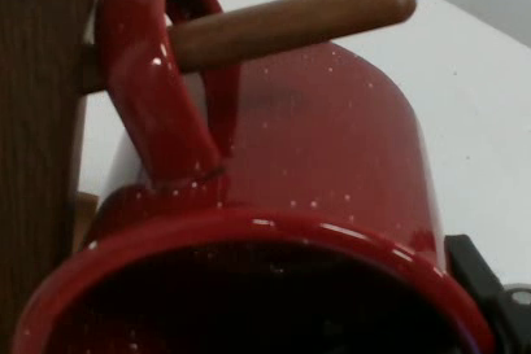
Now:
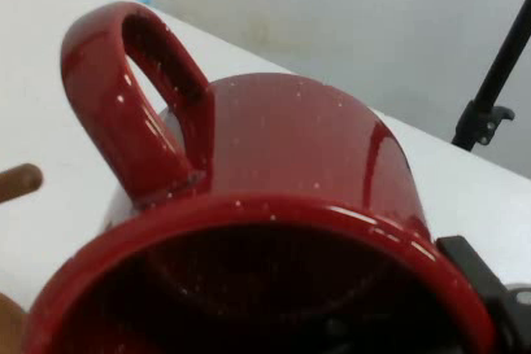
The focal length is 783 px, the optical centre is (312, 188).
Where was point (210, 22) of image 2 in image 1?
hidden
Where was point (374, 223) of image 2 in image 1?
moved
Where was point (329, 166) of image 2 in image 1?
moved
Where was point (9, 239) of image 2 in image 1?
hidden
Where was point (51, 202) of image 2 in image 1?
hidden
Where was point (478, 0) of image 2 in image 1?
out of view
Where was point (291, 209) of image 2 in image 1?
moved
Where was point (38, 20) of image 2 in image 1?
out of view
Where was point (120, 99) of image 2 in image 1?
moved
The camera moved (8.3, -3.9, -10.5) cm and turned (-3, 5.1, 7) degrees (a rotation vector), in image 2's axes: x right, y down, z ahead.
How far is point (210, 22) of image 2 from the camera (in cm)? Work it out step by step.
Match in image 1: hidden, so can't triangulate
Depth: about 105.0 cm
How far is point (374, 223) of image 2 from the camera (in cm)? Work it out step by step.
Match in image 1: it moved, so can't triangulate
Depth: about 13.0 cm
